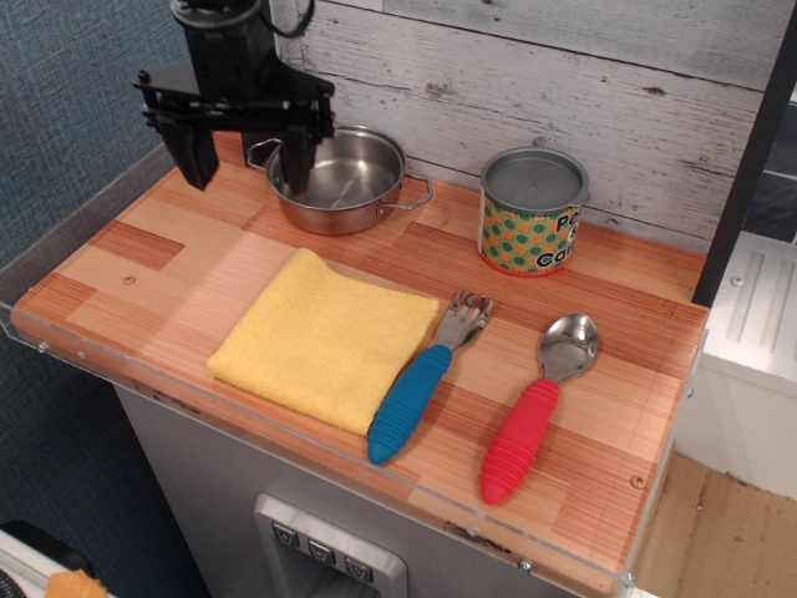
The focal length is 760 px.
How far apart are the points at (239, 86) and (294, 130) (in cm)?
3.4
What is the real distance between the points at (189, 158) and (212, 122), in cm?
2.5
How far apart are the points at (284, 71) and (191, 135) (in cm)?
6.1
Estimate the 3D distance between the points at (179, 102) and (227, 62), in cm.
4.7
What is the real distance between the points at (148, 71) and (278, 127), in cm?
7.1
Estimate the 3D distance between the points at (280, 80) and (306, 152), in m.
0.04
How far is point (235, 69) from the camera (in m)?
0.36
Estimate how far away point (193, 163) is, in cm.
41.3
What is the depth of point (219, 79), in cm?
36.8
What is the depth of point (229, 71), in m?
0.36
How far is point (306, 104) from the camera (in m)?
0.39
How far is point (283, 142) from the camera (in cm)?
39.1
